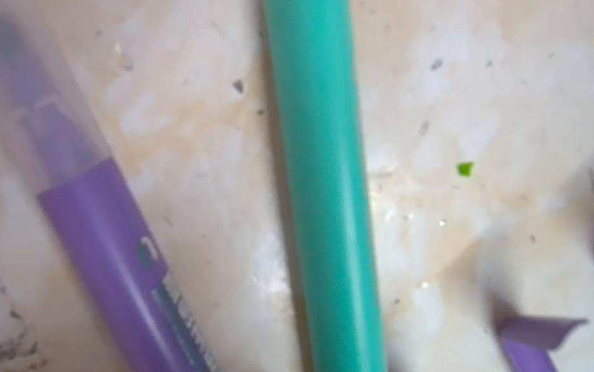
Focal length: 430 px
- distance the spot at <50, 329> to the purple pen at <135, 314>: 0.021 metres
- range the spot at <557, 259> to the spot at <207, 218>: 0.086 metres
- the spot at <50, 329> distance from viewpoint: 0.078 metres
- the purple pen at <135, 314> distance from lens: 0.073 metres
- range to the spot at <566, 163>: 0.113 metres
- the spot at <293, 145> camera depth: 0.081 metres
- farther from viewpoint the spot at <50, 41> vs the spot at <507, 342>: the spot at <507, 342>
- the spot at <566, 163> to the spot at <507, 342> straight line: 0.041 metres
